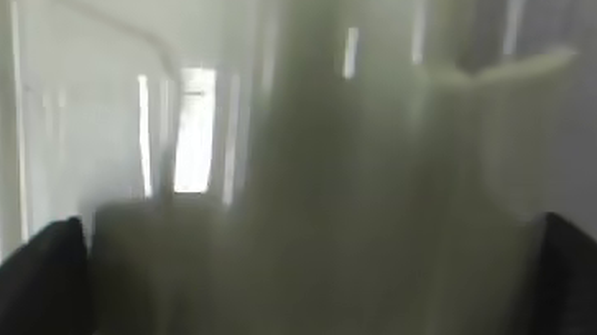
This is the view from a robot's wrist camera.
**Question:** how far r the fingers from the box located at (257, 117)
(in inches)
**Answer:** 1.5 in

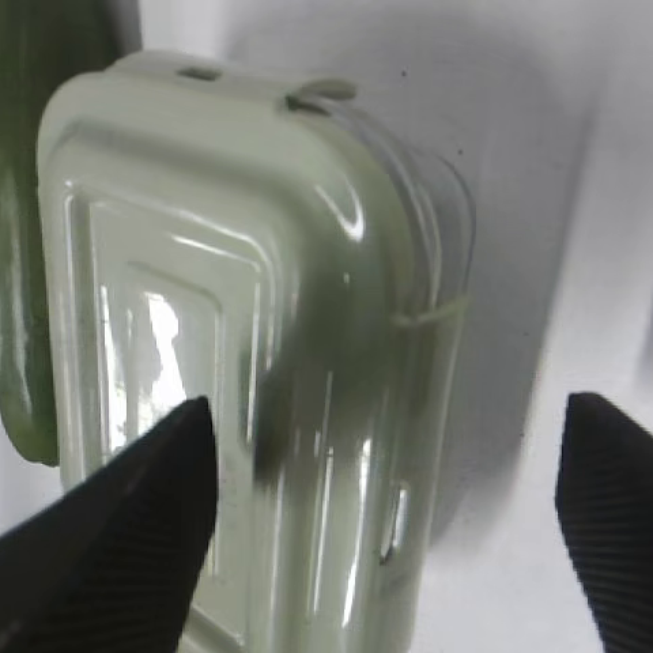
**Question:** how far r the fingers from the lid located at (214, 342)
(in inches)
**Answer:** 1.5 in

